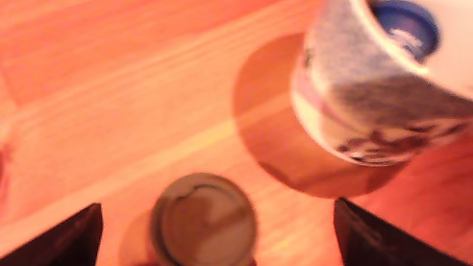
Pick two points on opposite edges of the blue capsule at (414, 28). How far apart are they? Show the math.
Actual size ≈ 3.2 cm
Edges: (383, 0), (436, 49)
Apparent size = √((436 - 383)² + (49 - 0)²) = 72 px
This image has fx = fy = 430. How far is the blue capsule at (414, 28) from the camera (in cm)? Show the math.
Depth = focal length · actual size / apparent size = 430 · 3.2 / 72 = 19.1 cm
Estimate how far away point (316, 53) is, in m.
0.17
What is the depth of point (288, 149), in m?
0.20
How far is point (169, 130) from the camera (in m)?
0.20
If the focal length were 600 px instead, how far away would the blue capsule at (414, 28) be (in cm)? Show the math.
Depth = focal length · actual size / apparent size = 600 · 3.2 / 72 = 26.7 cm
